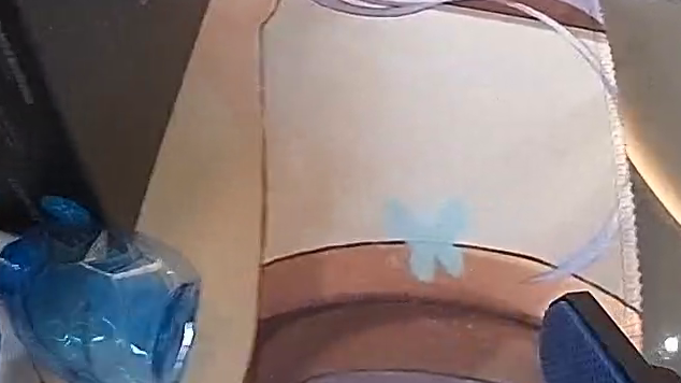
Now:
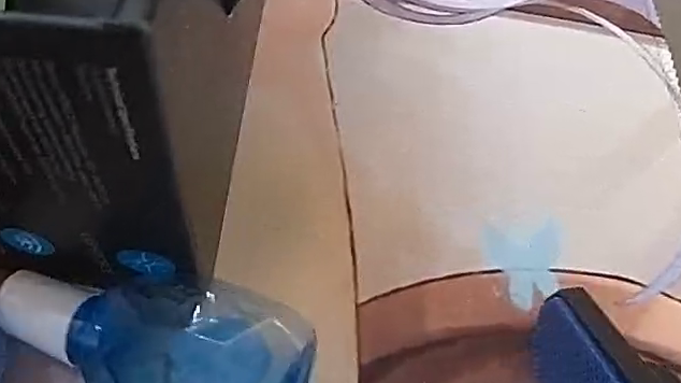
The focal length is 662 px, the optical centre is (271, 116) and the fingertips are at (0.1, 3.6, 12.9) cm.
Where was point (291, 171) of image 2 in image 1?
[214, 143]
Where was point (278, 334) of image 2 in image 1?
[164, 274]
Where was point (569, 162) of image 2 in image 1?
[487, 147]
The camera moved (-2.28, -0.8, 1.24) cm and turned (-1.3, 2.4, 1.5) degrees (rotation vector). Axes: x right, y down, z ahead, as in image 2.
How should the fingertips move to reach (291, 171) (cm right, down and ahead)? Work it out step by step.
Match in image 1: (214, 143)
Lens distortion: small
With the camera's turn undone = (214, 143) rotated by (1.3, -2.4, -1.5) degrees = (187, 130)
Shift in x = 187 - 291 = -104 px
Pixels from centre = 187 - 271 = -84 px
Depth = (focal length · move right - pixels from centre · move ahead) / shift = (662 · (-2.28) - (-84) · 1.24) / (-104) = (-1509.36 - (-104.16)) / (-104) = -1405.2 / (-104) = 13.5 cm
Right of the camera = (x - centre x) · depth / focal length = (291 - 271) · 13.5 / 662 = 0.4 cm
Down from the camera = (y - centre y) · depth / focal length = (171 - 116) · 13.5 / 662 = 1.1 cm
Offset = (right, down, depth) - fingertips = (0.4, 1.1, 13.5) - (0.1, 3.6, 12.9) = (0.3, -2.5, 0.6) cm
Would the fingertips close on that exact spot? no
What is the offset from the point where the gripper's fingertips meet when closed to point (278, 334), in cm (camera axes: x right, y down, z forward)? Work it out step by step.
Match in image 1: (164, 274)
Lens distortion: small
With the camera's turn undone = (164, 274) rotated by (1.3, -2.4, -1.5) degrees = (140, 262)
Shift in x = 140 - 278 = -138 px
Pixels from centre = 140 - 271 = -131 px
Depth = (focal length · move right - pixels from centre · move ahead) / shift = (662 · (-2.28) - (-131) · 1.24) / (-138) = (-1509.36 - (-162.44)) / (-138) = -1346.92 / (-138) = 9.8 cm
Right of the camera = (x - centre x) · depth / focal length = (278 - 271) · 9.8 / 662 = 0.1 cm
Down from the camera = (y - centre y) · depth / focal length = (334 - 116) · 9.8 / 662 = 3.2 cm
Offset = (right, down, depth) - fingertips = (0.1, 3.2, 9.8) - (0.1, 3.6, 12.9) = (0.0, -0.4, -3.1) cm
Would the fingertips close on that exact spot? maybe
